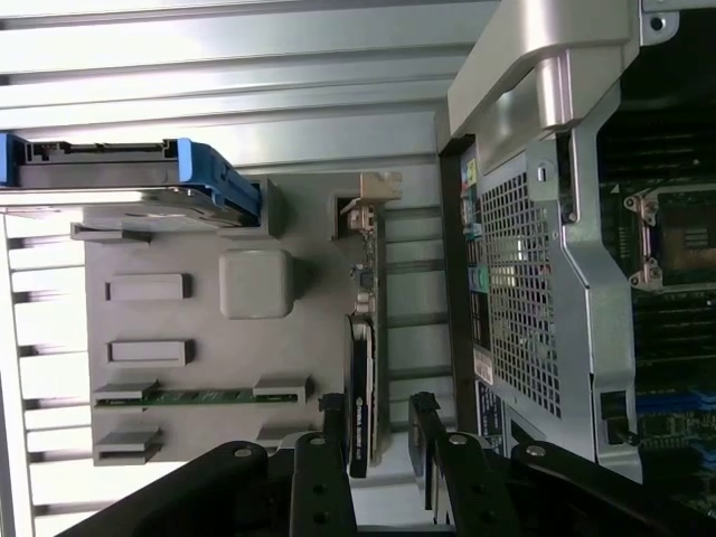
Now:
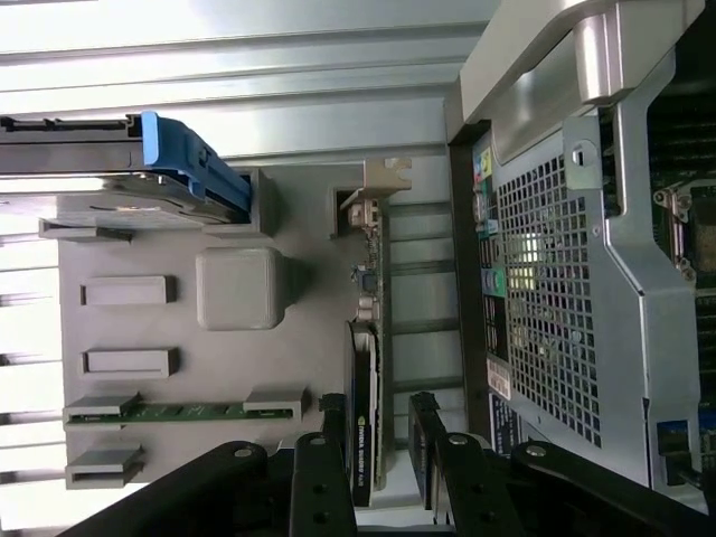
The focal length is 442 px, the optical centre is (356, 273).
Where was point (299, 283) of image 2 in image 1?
[303, 280]
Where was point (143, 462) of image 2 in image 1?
[161, 443]
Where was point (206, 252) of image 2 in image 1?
[227, 254]
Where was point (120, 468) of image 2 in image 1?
[142, 447]
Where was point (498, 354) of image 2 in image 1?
[482, 344]
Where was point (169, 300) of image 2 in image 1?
[185, 296]
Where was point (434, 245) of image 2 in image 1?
[426, 246]
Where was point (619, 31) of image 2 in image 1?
[569, 72]
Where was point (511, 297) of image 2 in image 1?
[493, 292]
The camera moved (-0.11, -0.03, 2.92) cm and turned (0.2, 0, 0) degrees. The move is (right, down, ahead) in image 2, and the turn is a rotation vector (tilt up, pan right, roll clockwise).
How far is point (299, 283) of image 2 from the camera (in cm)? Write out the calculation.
In image 1: (303, 280)
Lens distortion: small
With the camera's turn undone = (303, 280) rotated by (-0.2, 0, 0) degrees = (303, 282)
Parallax in x = 303 - 299 = 4 px, too small to triangulate
Depth ≈ 29.2 cm
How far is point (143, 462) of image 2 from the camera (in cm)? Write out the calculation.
In image 1: (161, 443)
Lens distortion: small
With the camera's turn undone = (161, 443) rotated by (-0.2, 0, 0) degrees = (161, 445)
Parallax in x = 161 - 143 = 18 px
Pixels from centre = 161 - 356 = -195 px
Depth = (focal length * move right - pixels from centre * move ahead) / parallax = (442 * (-0.11) - (-195) * 2.92) / 18 = (-48.62 - (-569.4)) / 18 = 520.78 / 18 = 28.9 cm
